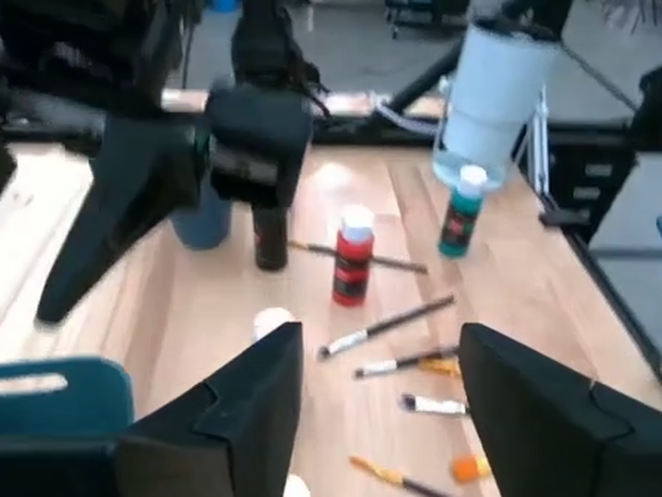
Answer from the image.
**Question:** Sideways direction to move the gripper away from the white cap at (269, 314)?
**Answer:** right

**Question:** Relative to the gripper, is the blue bottle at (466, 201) on the left side?
**Answer:** No

**Question:** Relative to the photo, should the blue bottle be pushed down or up so it arrives at the white cap at (269, 314)?
**Answer:** down

